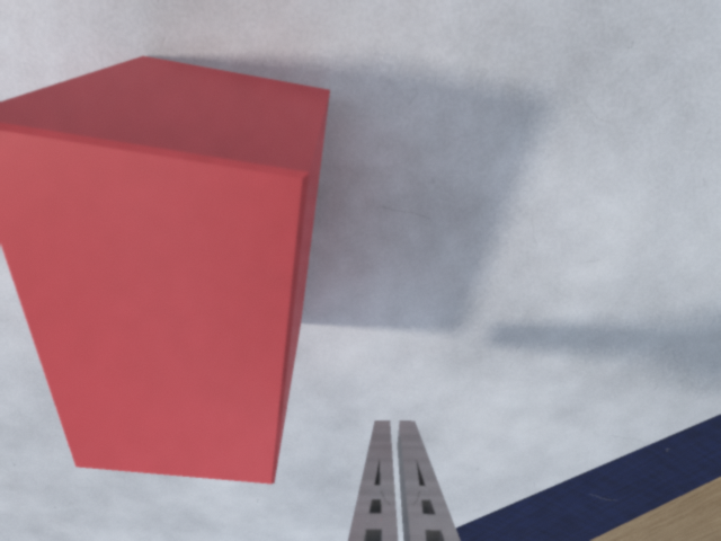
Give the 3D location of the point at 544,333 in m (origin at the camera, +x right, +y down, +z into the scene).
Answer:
(0.070, 0.024, 0.161)

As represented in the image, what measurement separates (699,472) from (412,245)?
0.207 meters

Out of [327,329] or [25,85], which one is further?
[327,329]

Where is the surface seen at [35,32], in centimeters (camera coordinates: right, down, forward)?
(-8.0, -5.9, 10.5)

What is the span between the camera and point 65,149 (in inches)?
2.33

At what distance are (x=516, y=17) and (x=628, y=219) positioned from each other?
0.072m

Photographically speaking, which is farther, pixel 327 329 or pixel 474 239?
pixel 327 329

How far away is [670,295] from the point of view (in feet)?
0.498

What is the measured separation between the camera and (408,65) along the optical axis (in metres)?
0.110

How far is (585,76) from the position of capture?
0.112 metres

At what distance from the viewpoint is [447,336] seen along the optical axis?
0.162m

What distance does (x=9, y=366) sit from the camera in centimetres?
16.9

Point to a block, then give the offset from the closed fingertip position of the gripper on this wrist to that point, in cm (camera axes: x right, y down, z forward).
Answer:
(165, 258), offset (-4.1, -4.8, -5.2)

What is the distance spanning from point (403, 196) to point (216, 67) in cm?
6.2

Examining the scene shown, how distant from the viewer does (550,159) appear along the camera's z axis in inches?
4.88

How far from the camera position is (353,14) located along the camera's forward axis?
0.340ft

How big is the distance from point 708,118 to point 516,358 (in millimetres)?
98

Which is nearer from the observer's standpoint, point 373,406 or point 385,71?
point 385,71
